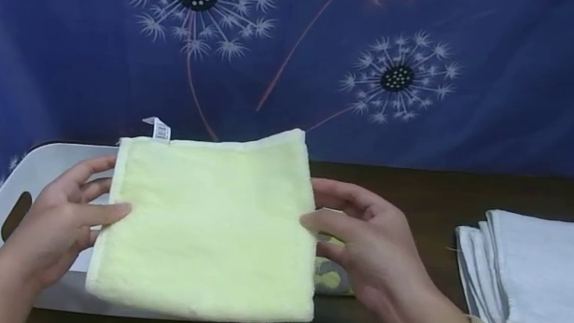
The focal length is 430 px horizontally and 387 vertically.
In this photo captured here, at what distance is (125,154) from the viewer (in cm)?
35.8

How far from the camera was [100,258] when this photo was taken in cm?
30.3

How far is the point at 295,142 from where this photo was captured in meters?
0.404

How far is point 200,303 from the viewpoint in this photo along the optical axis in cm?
31.1

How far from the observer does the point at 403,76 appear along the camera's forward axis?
1.990 feet

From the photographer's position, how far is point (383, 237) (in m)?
0.321

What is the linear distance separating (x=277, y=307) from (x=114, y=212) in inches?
5.86

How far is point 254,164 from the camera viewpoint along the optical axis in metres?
0.386

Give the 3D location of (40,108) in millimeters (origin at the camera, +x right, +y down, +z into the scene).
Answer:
(-356, -86, 597)

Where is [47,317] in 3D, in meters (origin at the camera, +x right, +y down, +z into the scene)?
(-0.264, 0.190, 0.431)

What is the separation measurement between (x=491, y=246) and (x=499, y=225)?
0.041 m

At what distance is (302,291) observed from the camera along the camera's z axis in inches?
12.49

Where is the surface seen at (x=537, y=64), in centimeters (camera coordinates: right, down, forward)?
(30.1, -12.7, 59.7)

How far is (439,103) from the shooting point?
64.6 centimetres
